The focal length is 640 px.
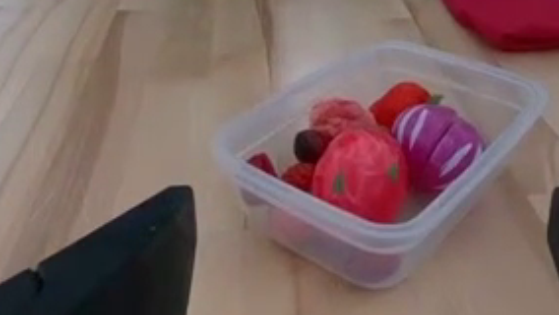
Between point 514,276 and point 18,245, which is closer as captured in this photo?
point 514,276

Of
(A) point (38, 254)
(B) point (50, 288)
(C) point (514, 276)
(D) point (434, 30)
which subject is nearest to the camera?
(B) point (50, 288)

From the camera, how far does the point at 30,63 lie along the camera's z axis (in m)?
0.526

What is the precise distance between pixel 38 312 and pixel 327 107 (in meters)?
0.311

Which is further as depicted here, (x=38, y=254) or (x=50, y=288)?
(x=38, y=254)

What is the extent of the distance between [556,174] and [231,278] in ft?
0.672

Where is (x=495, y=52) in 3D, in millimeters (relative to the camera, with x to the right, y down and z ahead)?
(182, -89, 523)

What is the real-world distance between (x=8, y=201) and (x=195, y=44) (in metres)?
0.228

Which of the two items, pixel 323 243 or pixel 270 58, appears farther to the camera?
pixel 270 58

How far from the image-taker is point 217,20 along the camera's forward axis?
589mm

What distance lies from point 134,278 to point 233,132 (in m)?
0.252

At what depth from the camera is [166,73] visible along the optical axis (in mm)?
502

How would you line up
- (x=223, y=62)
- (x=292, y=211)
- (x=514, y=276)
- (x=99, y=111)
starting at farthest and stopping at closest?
1. (x=223, y=62)
2. (x=99, y=111)
3. (x=514, y=276)
4. (x=292, y=211)

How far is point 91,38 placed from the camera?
565 millimetres

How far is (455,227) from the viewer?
0.343 m

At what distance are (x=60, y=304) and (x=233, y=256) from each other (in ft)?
0.865

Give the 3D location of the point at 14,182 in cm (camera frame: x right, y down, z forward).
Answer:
(-15.7, 1.4, 39.1)

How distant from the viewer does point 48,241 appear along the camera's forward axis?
346 mm

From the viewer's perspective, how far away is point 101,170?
0.397 meters

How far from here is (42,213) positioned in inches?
14.36

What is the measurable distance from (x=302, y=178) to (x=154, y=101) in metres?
0.168

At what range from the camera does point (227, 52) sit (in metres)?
0.535

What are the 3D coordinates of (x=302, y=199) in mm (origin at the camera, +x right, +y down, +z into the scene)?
(11, 18, 287)
